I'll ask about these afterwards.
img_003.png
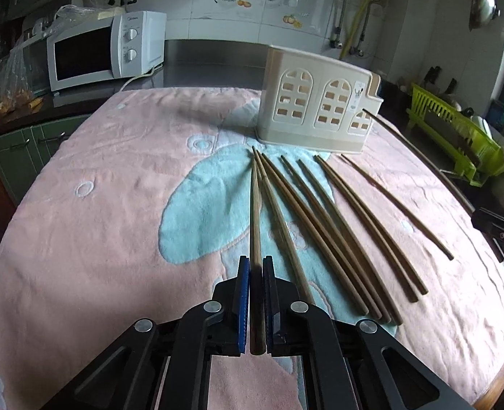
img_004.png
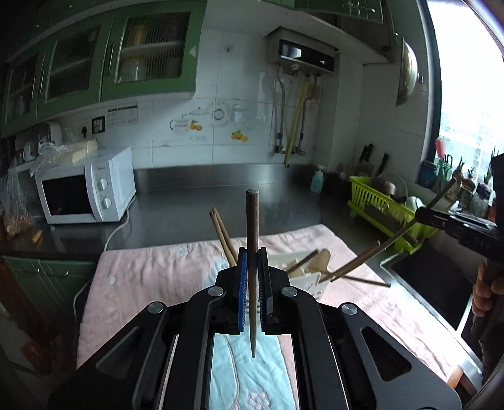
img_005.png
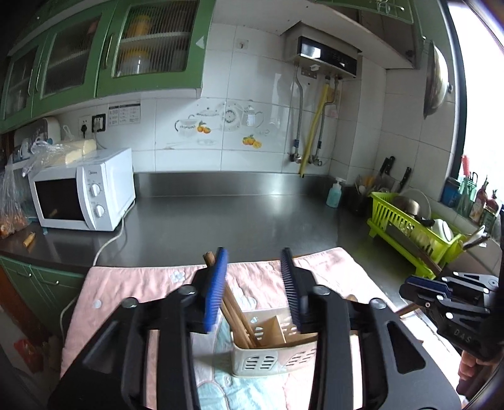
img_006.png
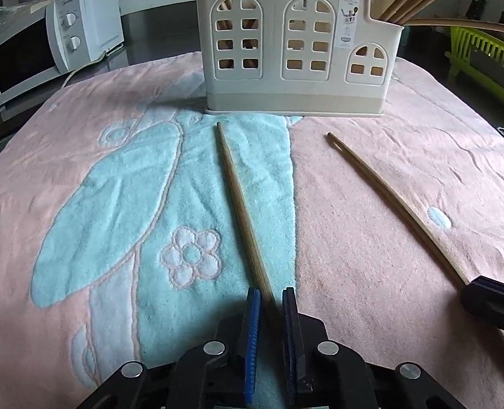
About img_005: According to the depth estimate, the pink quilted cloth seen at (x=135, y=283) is 37.5 centimetres from the camera.
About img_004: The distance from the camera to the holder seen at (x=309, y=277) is 29.5 centimetres.
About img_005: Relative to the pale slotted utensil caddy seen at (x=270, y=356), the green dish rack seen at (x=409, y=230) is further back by 35.0 centimetres.
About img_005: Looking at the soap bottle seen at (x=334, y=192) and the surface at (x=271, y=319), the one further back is the soap bottle seen at (x=334, y=192).
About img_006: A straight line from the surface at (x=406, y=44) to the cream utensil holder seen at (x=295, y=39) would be 90.5 centimetres long.
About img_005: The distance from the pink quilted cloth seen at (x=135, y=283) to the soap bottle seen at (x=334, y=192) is 96.1 centimetres.
